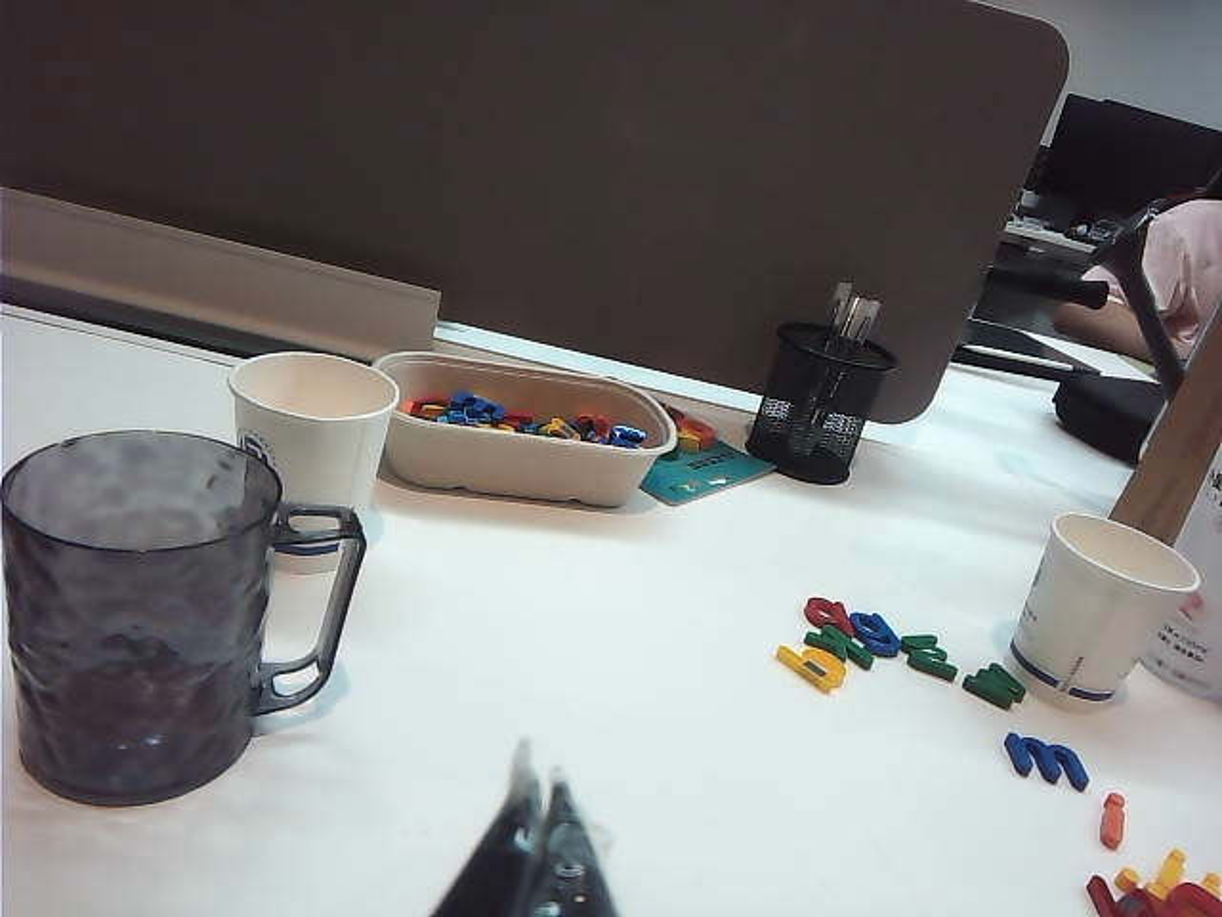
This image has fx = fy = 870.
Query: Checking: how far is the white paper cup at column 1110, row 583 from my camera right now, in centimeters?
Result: 42.0 centimeters
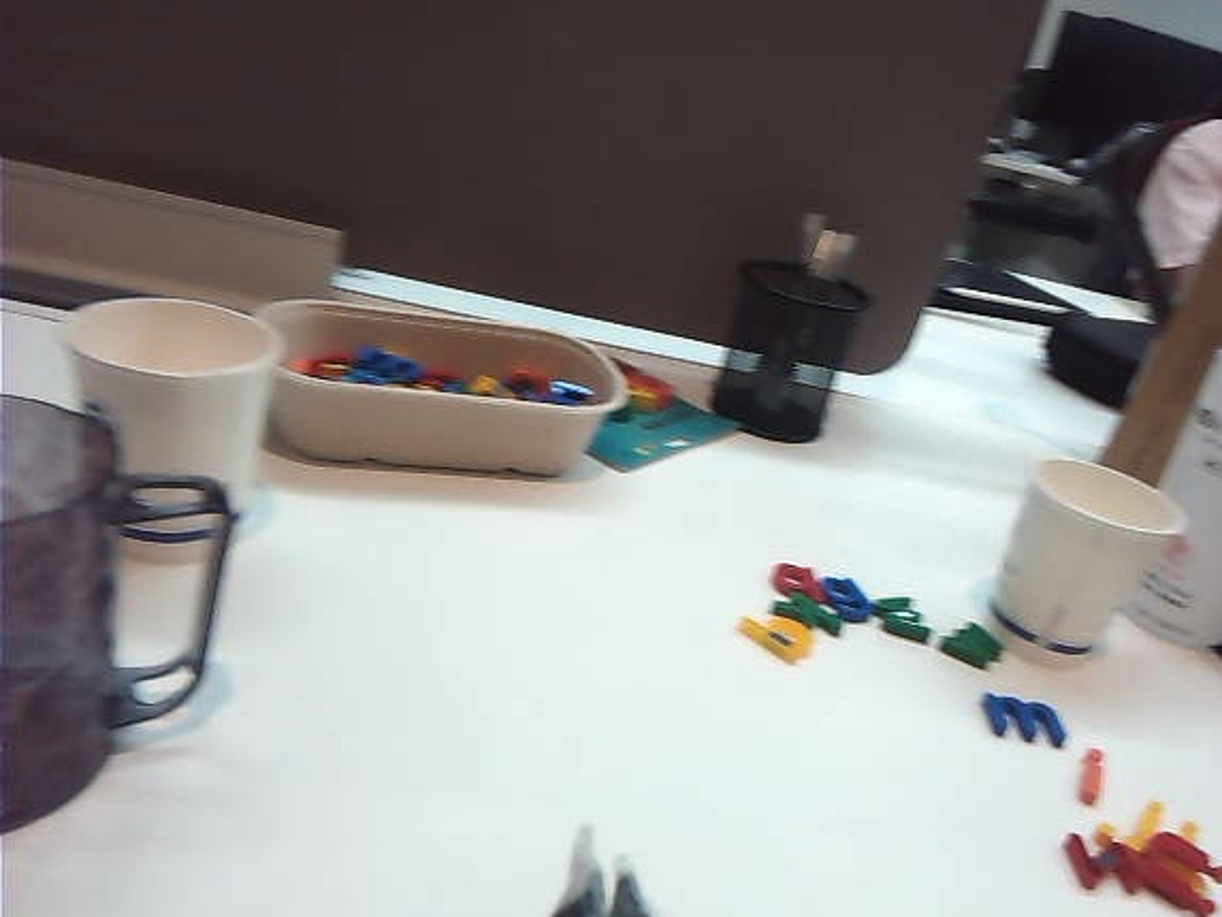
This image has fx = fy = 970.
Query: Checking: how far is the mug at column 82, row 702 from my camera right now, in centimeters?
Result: 26.6 centimeters
